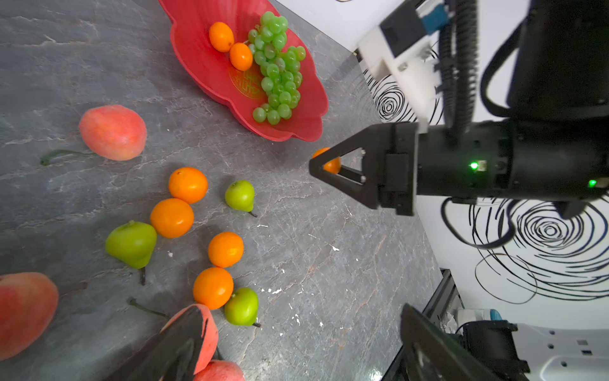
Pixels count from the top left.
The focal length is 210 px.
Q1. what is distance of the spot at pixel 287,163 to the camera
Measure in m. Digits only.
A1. 0.333

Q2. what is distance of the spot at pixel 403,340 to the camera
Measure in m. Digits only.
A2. 0.092

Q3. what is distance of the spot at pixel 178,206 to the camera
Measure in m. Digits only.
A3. 0.185

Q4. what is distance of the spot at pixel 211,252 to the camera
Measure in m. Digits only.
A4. 0.199

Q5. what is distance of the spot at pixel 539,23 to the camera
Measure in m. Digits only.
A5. 0.112

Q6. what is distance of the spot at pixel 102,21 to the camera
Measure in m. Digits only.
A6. 0.219

